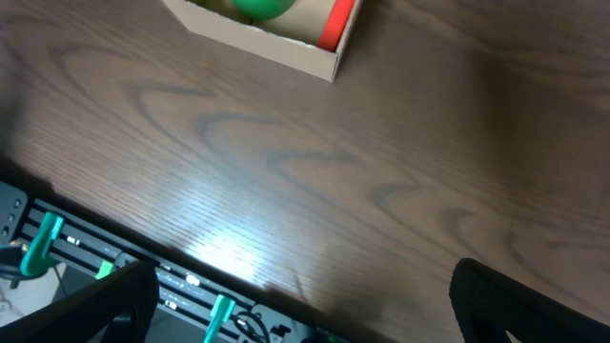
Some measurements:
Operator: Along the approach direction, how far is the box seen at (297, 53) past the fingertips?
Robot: ~26.4 cm.
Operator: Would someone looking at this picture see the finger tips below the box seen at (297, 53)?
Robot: Yes.
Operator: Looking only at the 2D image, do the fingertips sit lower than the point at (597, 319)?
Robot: No.
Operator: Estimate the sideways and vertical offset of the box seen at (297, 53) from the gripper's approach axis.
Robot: Left by 0.6 cm, then up by 4.8 cm.
